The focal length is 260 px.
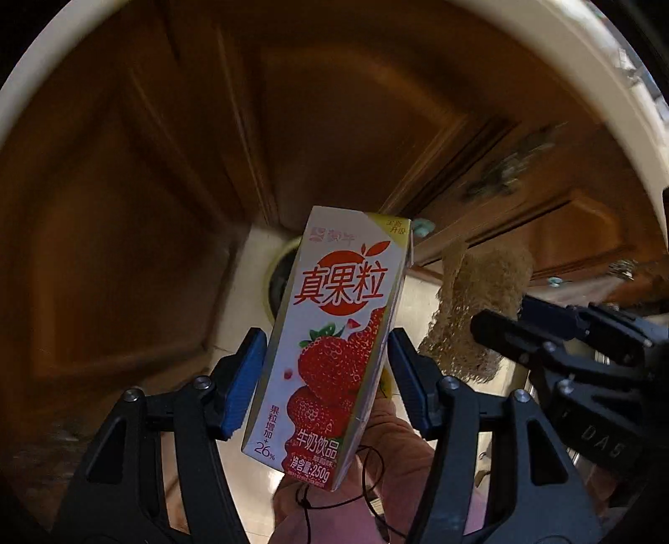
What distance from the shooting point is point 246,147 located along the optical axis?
0.34 m

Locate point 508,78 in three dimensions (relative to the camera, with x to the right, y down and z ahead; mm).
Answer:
(132, -137, 118)

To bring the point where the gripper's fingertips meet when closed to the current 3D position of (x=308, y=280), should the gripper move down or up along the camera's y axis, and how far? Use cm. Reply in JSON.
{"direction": "up", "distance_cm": 2.9}

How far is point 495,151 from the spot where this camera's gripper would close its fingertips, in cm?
22.5

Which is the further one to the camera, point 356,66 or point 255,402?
point 356,66

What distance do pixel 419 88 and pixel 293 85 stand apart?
0.12 meters

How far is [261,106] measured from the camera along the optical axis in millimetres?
249

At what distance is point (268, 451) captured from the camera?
0.09 metres

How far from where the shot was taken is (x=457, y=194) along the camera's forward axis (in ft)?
0.96

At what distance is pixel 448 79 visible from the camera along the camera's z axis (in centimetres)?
14.8

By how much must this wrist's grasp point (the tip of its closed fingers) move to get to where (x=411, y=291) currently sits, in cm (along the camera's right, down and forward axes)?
(25.2, 4.3, 63.9)

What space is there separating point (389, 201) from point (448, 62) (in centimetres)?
24.6

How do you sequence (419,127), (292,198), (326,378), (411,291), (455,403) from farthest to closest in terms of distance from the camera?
1. (411,291)
2. (292,198)
3. (419,127)
4. (326,378)
5. (455,403)

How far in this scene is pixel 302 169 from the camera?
0.37 metres

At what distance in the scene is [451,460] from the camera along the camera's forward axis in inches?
1.75

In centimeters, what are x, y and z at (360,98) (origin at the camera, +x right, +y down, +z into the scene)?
(2.9, -15.4, 20.3)

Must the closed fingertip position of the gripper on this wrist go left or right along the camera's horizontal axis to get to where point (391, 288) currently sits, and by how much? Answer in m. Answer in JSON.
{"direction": "right", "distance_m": 0.026}

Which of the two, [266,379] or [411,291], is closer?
[266,379]

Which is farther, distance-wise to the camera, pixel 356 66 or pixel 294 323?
pixel 356 66

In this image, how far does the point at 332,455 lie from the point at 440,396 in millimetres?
52

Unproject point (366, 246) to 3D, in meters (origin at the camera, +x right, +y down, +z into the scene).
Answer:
(0.016, -0.008, 0.113)

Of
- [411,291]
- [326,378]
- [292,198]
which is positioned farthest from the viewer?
[411,291]

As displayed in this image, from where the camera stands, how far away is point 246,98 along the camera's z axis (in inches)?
9.40

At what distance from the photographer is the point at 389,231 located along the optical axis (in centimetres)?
11.3

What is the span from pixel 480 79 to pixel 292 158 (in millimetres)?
270

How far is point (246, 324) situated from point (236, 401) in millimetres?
685

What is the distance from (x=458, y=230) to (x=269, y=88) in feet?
1.09
